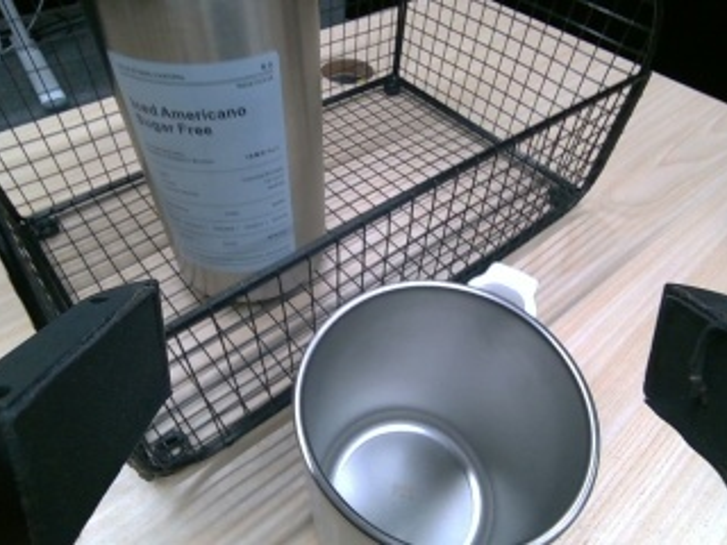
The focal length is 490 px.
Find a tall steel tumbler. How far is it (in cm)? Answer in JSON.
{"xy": [214, 62], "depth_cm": 16.5}
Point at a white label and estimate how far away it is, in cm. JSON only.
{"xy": [205, 107], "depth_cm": 17.7}
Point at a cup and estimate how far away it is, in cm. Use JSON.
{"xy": [446, 423], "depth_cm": 22.5}
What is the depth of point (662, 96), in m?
0.458
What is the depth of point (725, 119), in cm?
43.7
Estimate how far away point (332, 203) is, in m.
0.337
